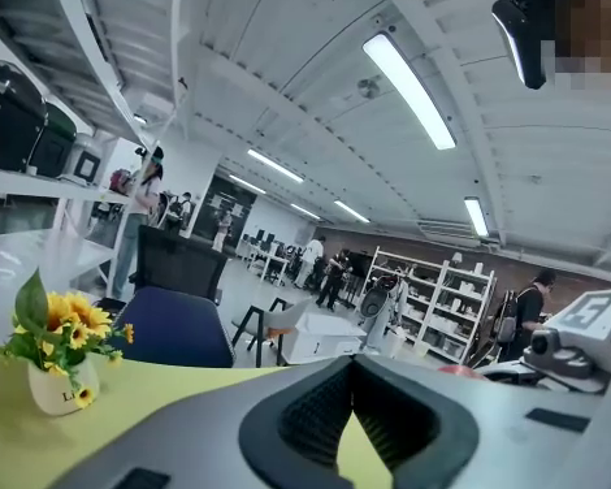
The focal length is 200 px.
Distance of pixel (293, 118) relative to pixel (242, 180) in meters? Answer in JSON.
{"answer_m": 2.86}

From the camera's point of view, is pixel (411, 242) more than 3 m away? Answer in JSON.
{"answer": true}

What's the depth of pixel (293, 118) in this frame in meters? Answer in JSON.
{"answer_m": 2.55}

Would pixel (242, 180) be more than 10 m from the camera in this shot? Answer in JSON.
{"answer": false}

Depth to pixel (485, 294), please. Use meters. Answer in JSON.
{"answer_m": 2.51}

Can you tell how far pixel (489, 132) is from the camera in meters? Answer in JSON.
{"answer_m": 1.29}

